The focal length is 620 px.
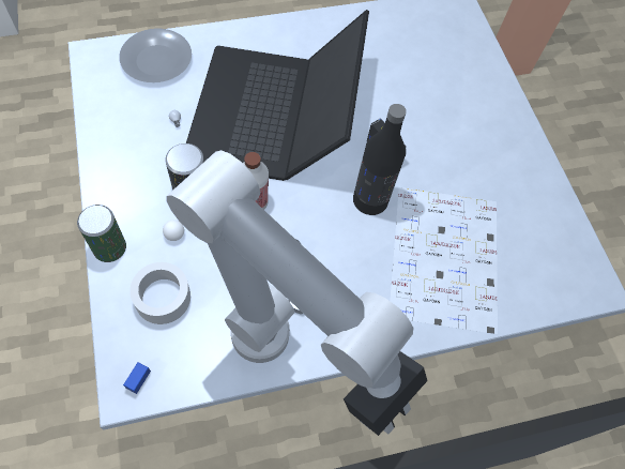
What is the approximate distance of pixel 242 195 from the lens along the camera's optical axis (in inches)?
30.71

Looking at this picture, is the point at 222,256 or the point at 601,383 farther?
the point at 601,383

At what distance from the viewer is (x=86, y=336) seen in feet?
6.182

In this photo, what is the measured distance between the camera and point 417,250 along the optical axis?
1266mm

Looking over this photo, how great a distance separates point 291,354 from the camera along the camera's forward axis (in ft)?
3.773

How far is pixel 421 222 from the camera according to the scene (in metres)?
1.296

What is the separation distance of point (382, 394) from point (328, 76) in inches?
29.05

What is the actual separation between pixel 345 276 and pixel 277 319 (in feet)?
0.755

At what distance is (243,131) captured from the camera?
1355mm

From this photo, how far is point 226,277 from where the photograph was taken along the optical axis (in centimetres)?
91.4

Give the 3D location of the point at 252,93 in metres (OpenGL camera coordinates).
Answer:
(-0.139, 0.323, -1.404)

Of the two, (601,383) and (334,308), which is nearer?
(334,308)

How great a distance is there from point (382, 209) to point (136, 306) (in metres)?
0.528

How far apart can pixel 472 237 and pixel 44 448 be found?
4.324ft

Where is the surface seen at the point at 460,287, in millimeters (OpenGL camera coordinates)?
(294, -105, -1235)

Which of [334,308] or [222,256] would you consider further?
[222,256]

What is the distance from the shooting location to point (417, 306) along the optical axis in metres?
1.211
